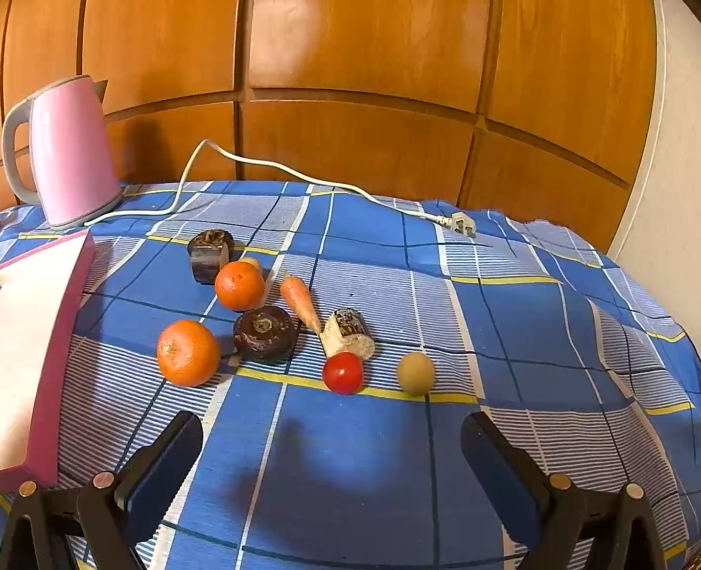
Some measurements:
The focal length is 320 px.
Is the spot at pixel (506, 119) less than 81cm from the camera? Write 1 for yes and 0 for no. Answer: 1
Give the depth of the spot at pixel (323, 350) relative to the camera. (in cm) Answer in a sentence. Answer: The camera sees the spot at pixel (323, 350) at a depth of 20.3cm.
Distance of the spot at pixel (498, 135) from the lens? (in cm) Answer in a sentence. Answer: Along the camera's viewing axis, the spot at pixel (498, 135) is 44.4cm out.
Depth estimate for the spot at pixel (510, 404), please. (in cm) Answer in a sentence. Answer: The depth at the spot at pixel (510, 404) is 19.5cm.
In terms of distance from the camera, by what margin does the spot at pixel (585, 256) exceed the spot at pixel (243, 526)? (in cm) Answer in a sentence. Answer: The spot at pixel (585, 256) is more remote from the camera than the spot at pixel (243, 526) by 33.7cm.
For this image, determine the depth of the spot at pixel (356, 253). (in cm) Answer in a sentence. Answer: The distance between the camera and the spot at pixel (356, 253) comes out to 33.7cm.
